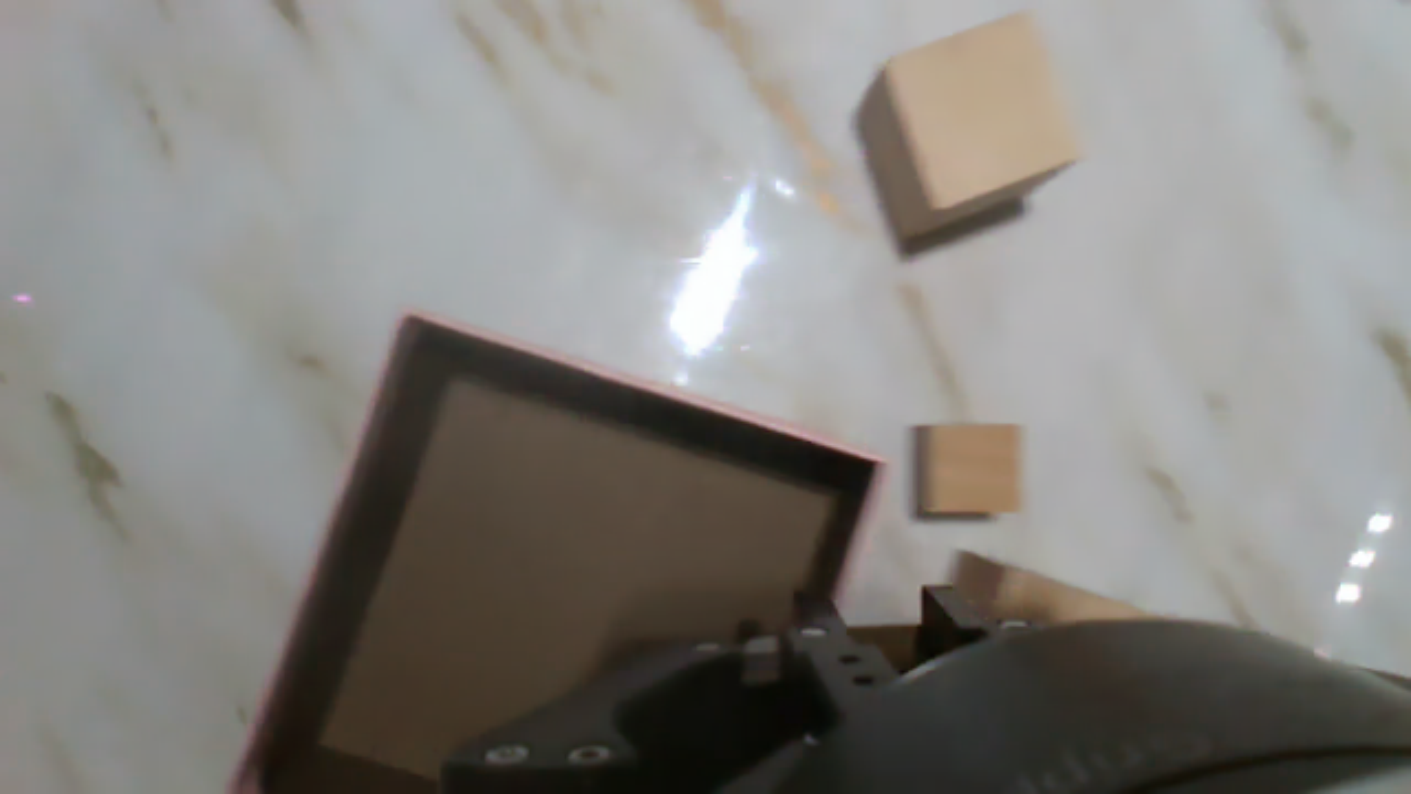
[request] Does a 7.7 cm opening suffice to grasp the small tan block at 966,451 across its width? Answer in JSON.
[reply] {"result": true}
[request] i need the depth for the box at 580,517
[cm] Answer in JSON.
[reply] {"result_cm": 34.8}
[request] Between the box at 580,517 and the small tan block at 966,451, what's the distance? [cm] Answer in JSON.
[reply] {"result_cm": 13.3}
